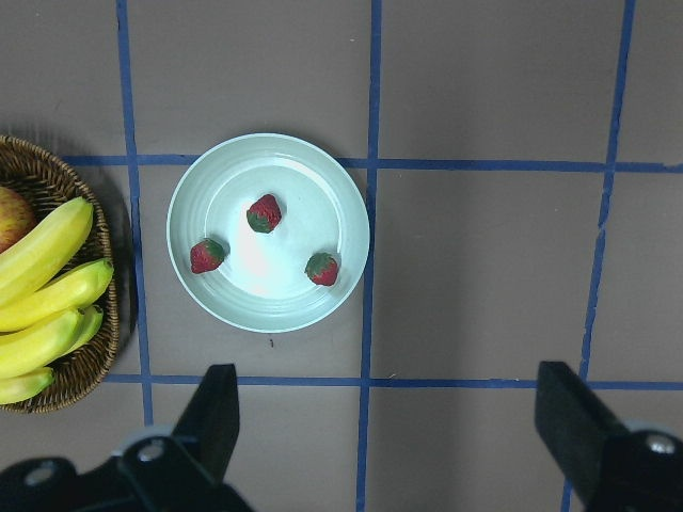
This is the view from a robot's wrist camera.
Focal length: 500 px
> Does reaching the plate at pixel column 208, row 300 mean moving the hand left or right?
left
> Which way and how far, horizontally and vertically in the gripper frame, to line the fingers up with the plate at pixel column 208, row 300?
left by 0.160 meters, down by 0.077 meters
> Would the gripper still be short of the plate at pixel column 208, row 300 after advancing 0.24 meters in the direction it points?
yes
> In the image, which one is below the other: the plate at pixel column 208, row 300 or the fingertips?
the fingertips
